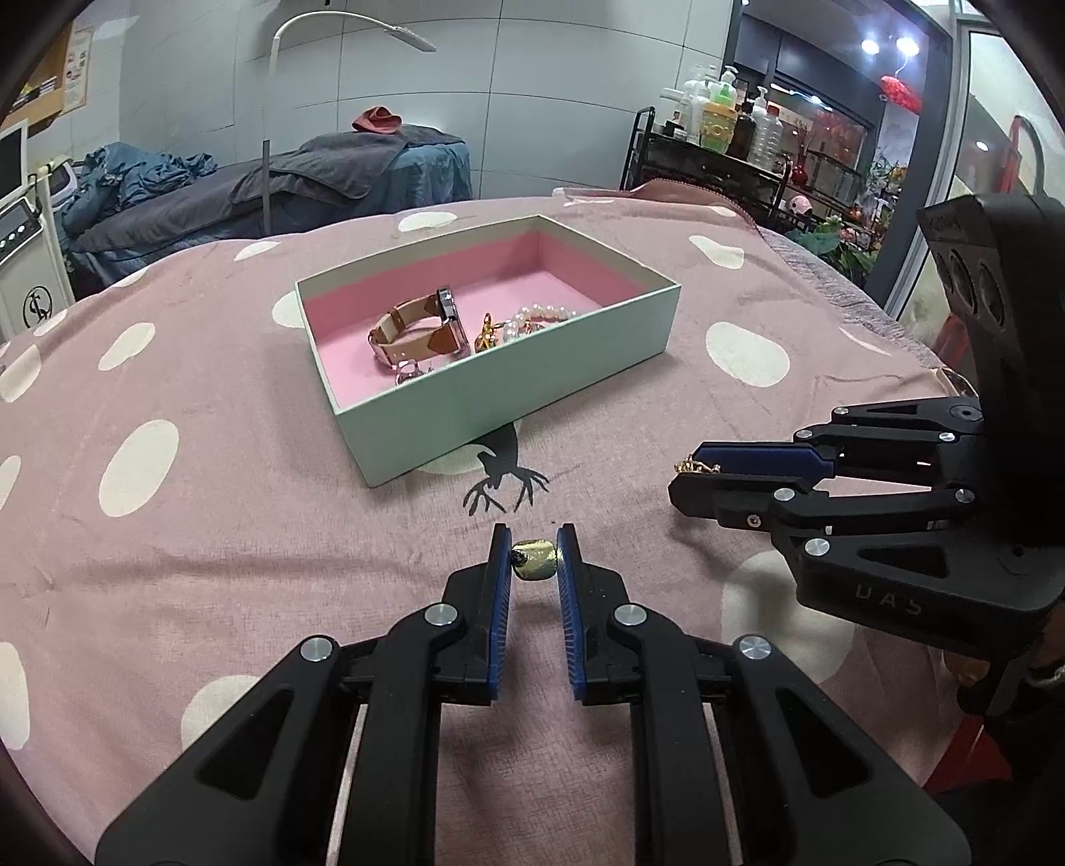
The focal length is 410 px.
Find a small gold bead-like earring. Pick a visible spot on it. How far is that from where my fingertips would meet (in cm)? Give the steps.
Where the fingertips would meet: at (530, 536), depth ≈ 13.1 cm
Small gold bead-like earring: at (534, 560), depth ≈ 12.1 cm
Forward = object depth - fingertip depth = 12.1 - 13.1 = -1.0 cm
Right of the fingertips ≈ 0.1 cm
Down from the fingertips ≈ 0.5 cm
Straight-line distance = √(forward² + right² + down²) = √((-1.0)² + 0.1² + 0.5²) = 1.1 cm
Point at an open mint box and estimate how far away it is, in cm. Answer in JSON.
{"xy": [526, 404], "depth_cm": 20.6}
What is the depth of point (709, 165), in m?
0.711
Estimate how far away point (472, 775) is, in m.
0.089
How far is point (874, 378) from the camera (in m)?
0.243
